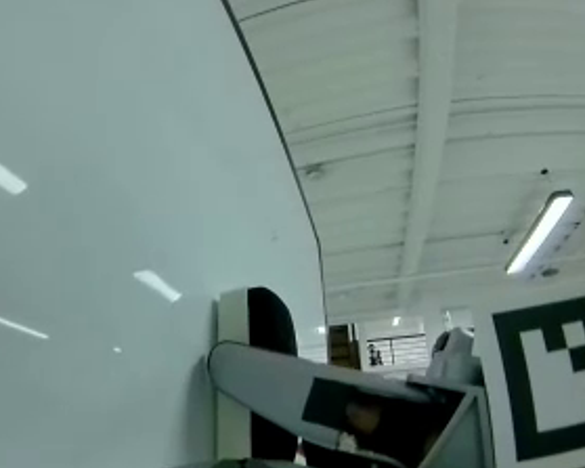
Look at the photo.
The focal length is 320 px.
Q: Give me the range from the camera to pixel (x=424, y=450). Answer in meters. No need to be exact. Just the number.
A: 0.1
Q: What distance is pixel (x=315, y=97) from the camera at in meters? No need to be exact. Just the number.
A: 1.7
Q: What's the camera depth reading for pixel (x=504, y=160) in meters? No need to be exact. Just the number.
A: 2.1
